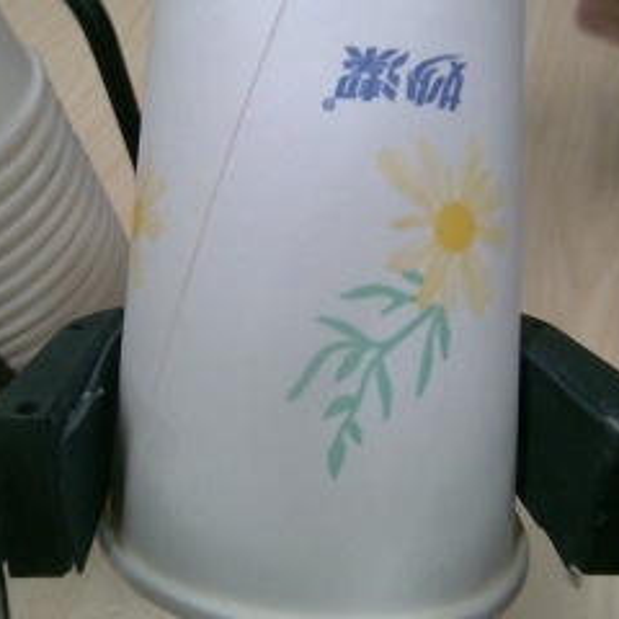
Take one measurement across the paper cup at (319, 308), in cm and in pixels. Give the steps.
Real size ≈ 4.7 cm
Edge pixels: (127, 308), (517, 308)
Apparent size = 517 - 127 = 390 px
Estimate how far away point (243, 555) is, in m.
0.062
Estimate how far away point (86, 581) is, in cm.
16.2
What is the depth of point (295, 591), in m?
0.061
